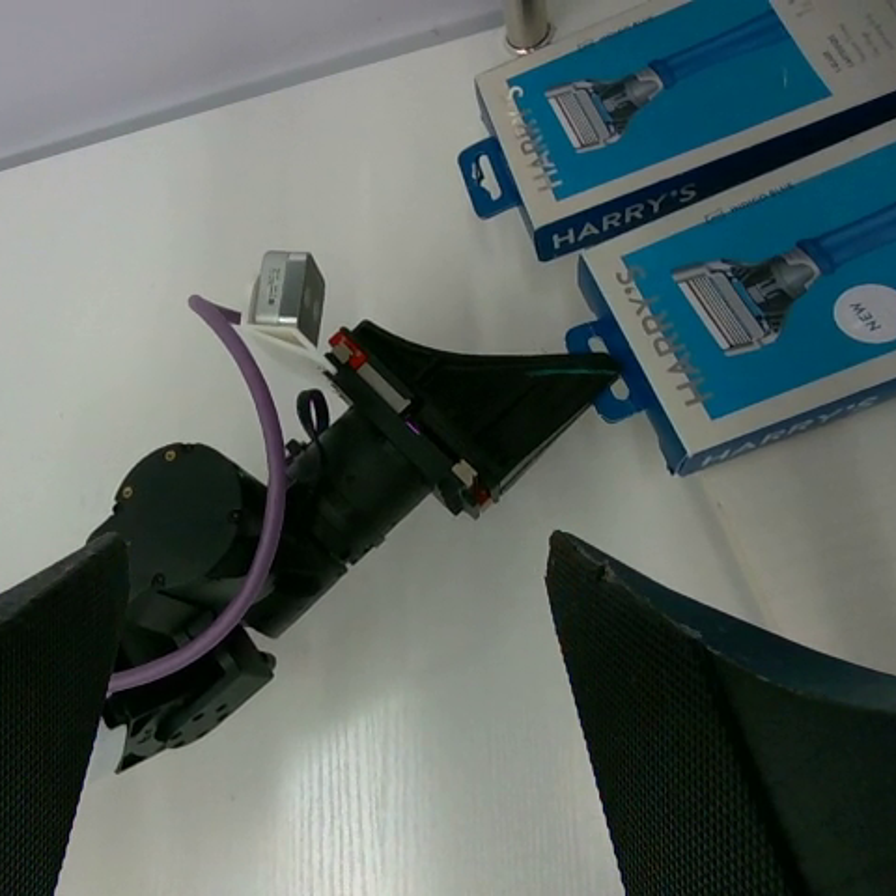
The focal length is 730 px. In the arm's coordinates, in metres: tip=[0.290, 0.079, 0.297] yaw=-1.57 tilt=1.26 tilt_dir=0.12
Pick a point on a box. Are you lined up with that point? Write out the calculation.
Box: at (766, 312)
Spot straight below the gripper: (514, 667)
Error right in the picture ≈ 0.134 m
Error up in the picture ≈ 0.137 m
Picture right, in the arm's axes = (cos(yaw), sin(yaw)) = (cos(-1.57), sin(-1.57)) = (0.001, -1.000)
Picture up, in the arm's axes = (-sin(yaw), cos(yaw)) = (1.000, 0.001)
Move = error right × picture right + error up × picture up = 0.134 × (0.001, -1.000) + 0.137 × (1.000, 0.001) = (0.137, -0.134) m
New position = tip + move = (0.290, 0.079) + (0.137, -0.134) = (0.427, -0.055) m
Distance to move = √(0.137² + (-0.134)²) = 0.192 m
Lined up (within 0.02 m)? 0.192 ≥ 0.02, so no
